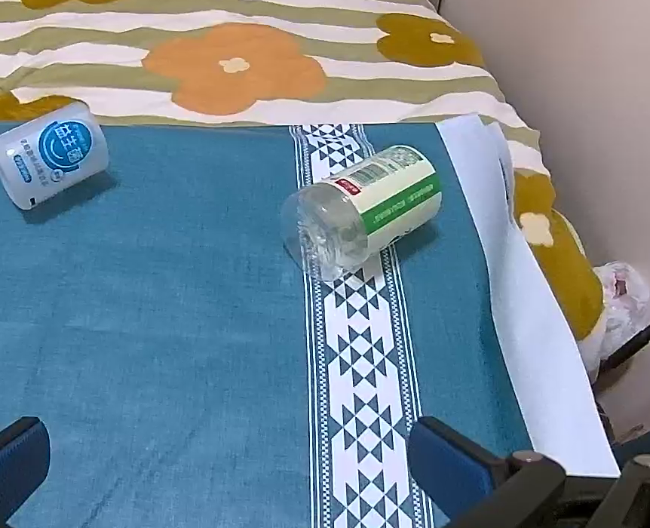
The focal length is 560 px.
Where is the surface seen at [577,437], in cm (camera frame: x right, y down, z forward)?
(14.5, 9.3, 28.2)

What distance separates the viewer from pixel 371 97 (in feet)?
2.801

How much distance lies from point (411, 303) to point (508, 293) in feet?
0.230

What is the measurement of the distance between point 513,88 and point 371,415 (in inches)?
40.06

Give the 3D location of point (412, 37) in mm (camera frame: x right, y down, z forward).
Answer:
(180, -433, 1017)

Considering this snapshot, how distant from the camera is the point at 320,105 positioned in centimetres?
83.0

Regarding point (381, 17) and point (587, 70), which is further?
point (381, 17)

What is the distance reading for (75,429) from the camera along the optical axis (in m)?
0.285

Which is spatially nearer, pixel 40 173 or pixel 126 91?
pixel 40 173

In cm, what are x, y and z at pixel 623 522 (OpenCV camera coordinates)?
(4.5, 3.6, 6.8)

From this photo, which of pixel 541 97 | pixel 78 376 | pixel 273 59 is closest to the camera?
pixel 78 376

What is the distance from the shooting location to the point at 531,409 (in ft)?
0.989

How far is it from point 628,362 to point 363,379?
0.702 metres

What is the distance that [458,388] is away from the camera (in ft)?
1.152

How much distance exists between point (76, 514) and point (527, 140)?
764 millimetres

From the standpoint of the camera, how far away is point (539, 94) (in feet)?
3.470

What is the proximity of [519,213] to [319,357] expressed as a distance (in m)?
0.383

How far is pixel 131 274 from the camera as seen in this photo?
1.182ft

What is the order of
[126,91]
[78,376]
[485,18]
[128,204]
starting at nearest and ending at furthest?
[78,376] < [128,204] < [126,91] < [485,18]

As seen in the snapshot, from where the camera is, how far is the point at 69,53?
0.837m

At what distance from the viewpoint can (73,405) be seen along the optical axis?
29.4 cm

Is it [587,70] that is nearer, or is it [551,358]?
[551,358]

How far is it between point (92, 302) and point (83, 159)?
10.6 cm
